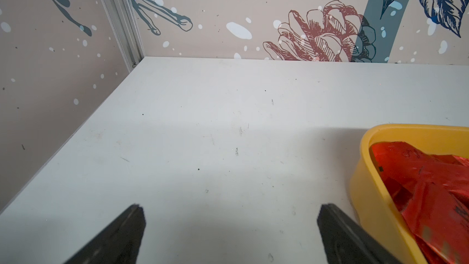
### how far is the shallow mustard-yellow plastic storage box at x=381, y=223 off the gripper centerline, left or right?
Right: 0.11 metres

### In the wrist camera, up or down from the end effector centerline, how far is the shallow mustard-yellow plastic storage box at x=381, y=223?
Down: 0.05 metres

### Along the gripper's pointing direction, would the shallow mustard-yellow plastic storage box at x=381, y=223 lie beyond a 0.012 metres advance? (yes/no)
Yes

